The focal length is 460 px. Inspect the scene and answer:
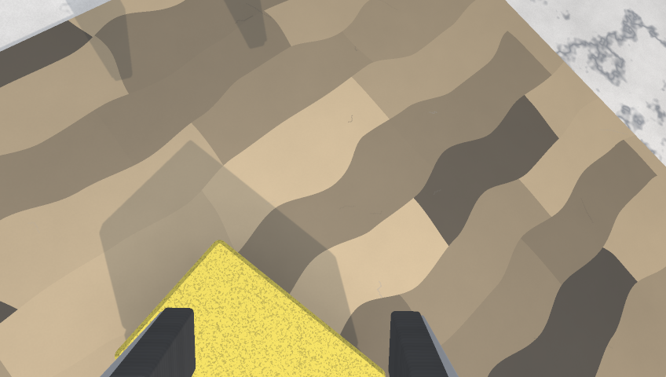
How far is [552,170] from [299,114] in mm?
166

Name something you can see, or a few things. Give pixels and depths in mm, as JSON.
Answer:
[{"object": "sponge", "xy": [254, 325], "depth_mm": 195}]

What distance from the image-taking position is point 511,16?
0.332 m

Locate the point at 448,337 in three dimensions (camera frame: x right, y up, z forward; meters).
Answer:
(0.062, -0.080, 0.246)

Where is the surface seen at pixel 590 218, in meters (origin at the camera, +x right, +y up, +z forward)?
(0.163, -0.019, 0.290)

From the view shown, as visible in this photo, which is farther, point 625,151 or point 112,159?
point 625,151

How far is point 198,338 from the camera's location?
189mm

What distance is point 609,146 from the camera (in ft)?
1.025

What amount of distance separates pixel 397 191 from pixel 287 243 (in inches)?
2.80

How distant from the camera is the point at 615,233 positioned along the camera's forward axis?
0.954ft

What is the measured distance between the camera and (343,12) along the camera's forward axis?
299 mm

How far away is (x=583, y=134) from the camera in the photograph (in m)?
0.311

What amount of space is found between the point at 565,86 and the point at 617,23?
3.48 inches

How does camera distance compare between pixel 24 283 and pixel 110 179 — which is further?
pixel 110 179

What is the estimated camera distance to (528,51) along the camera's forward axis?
0.324m

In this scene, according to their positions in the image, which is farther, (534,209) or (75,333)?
(534,209)

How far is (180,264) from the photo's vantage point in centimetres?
22.8

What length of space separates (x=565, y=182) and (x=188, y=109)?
9.31 inches
